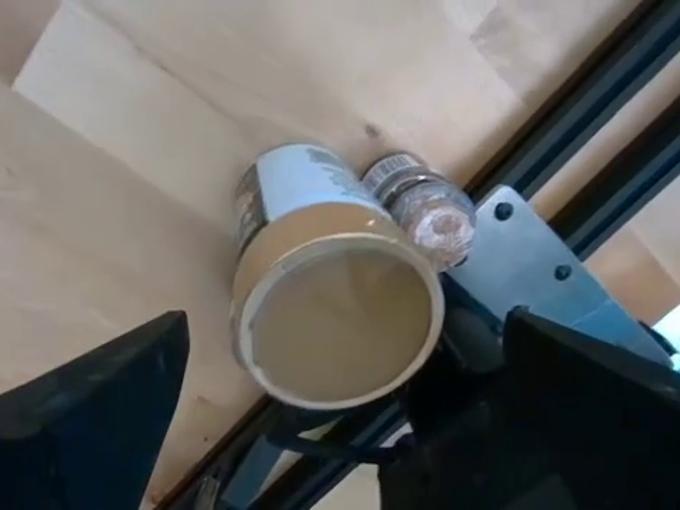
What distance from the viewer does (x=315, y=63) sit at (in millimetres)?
198

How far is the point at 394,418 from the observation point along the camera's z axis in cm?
26.1

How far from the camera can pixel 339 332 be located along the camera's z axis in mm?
128

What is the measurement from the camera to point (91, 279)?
21.9cm

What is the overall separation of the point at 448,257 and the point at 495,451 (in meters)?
0.072

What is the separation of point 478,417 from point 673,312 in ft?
0.707

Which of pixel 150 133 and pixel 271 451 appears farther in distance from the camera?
pixel 271 451

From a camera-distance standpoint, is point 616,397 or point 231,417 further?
point 231,417

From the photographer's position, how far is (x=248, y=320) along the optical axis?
0.118 meters

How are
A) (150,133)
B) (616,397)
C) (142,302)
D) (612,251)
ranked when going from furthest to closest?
(612,251), (142,302), (150,133), (616,397)

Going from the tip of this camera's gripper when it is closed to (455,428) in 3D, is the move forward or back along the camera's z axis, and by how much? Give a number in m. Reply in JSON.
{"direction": "forward", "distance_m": 0.050}

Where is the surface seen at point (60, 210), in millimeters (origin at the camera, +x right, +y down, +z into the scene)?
(-130, -21, 203)

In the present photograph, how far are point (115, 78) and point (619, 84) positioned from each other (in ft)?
0.719

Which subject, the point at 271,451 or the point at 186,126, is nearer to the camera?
the point at 186,126

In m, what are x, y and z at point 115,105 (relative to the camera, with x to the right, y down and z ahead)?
(-0.096, -0.064, 0.189)

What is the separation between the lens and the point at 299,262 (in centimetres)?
11.6

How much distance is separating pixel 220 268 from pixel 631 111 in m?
0.217

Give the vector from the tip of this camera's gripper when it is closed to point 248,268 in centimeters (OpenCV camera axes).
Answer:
(-2.9, -1.5, 1.6)

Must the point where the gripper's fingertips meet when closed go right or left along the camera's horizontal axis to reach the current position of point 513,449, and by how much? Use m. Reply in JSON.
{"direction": "right", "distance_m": 0.048}

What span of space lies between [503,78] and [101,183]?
191 mm

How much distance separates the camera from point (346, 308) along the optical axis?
0.126 m

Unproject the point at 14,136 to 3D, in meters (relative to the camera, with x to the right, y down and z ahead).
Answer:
(-0.140, -0.051, 0.186)

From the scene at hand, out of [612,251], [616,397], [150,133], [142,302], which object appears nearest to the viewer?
[616,397]

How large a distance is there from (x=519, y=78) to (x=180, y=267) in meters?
0.186

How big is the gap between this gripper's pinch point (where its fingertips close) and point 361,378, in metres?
0.030

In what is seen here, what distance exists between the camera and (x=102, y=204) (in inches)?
8.09

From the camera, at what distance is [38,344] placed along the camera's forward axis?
0.749 feet
